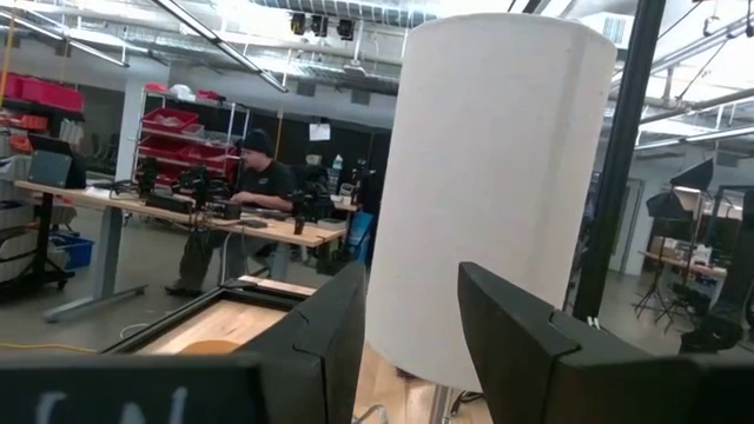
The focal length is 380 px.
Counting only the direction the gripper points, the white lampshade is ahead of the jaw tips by 14 centimetres.
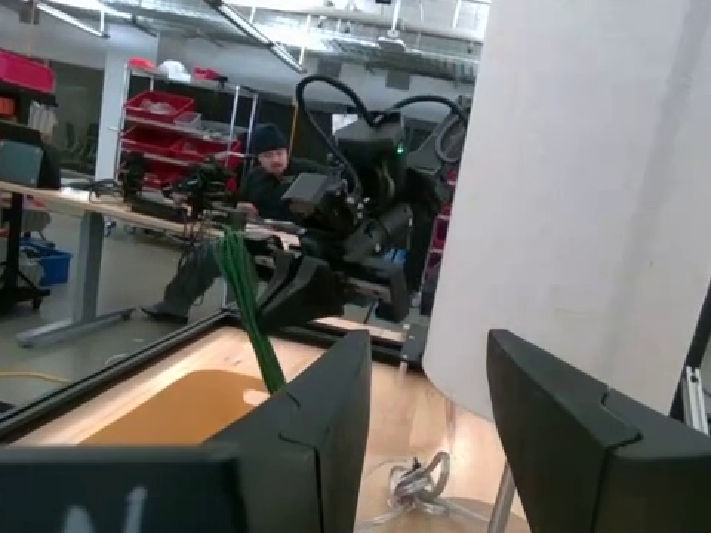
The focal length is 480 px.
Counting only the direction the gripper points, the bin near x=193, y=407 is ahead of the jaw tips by 27 centimetres.
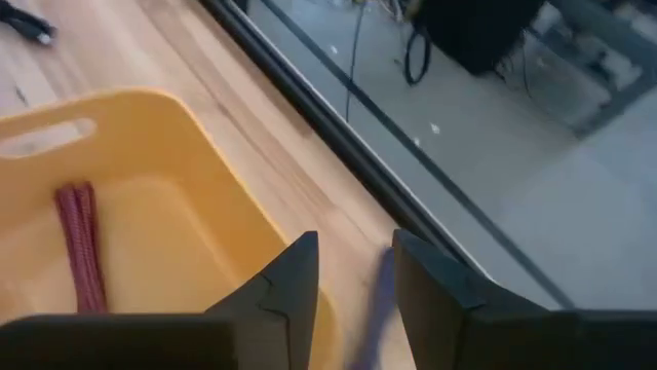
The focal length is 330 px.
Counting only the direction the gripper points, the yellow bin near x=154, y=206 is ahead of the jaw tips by 13 centimetres.
